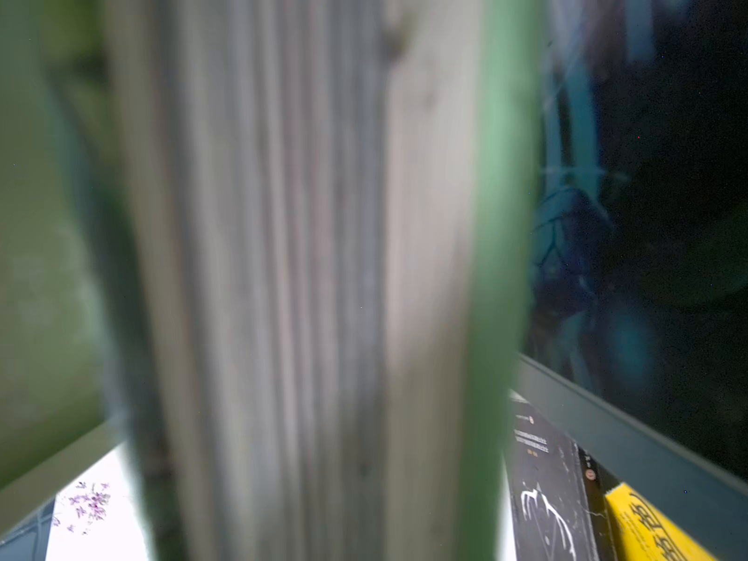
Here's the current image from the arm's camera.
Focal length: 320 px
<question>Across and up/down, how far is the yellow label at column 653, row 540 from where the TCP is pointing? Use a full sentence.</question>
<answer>To line the gripper up with the yellow label at column 653, row 540, it should move 7.2 inches to the right and 5.0 inches down.</answer>
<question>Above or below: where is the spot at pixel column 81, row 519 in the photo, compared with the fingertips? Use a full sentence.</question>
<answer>The spot at pixel column 81, row 519 appears below the fingertips in the photo.</answer>
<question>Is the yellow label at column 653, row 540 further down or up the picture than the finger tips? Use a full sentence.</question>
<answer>The yellow label at column 653, row 540 is further down in the picture.</answer>
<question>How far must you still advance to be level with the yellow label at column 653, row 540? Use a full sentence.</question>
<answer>The remaining forward travel before the fingers are even with the yellow label at column 653, row 540 is 1.7 inches.</answer>
